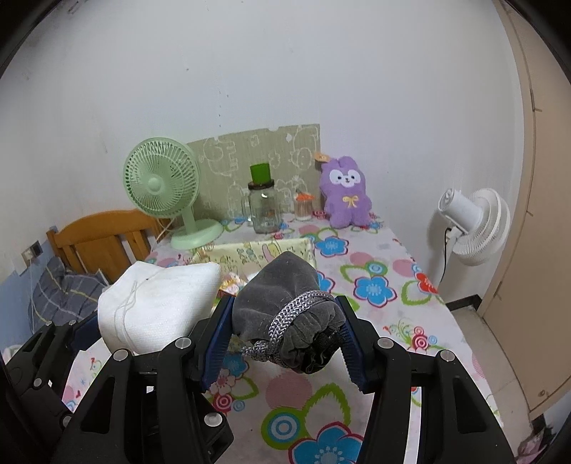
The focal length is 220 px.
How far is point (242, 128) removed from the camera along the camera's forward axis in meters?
0.59

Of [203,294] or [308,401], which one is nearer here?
[203,294]

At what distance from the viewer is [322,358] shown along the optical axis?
8.8 cm

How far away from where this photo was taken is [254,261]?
0.37 meters

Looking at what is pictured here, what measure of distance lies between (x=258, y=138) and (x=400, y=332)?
0.61 meters

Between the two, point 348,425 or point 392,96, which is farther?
point 392,96

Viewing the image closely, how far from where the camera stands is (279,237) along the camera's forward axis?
57.5 centimetres

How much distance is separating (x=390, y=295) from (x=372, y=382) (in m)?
0.33

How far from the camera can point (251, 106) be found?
1.819 ft

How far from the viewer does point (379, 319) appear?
0.31 meters

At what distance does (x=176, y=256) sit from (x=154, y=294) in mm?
480

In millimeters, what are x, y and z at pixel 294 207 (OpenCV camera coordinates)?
(31, -111, 646)

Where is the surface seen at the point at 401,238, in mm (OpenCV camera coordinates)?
(456, -25, 767)

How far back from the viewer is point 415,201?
69.1cm

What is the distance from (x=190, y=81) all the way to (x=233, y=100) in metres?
0.17

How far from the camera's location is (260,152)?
0.63m

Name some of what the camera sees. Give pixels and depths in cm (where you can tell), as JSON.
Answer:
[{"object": "pale yellow patterned cloth box", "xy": [257, 253], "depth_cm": 36.7}, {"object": "purple plush bunny", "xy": [344, 194], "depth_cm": 56.3}, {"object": "grey velvet drawstring pouch", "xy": [286, 303], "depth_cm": 9.3}, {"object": "white fan", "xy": [475, 224]}]
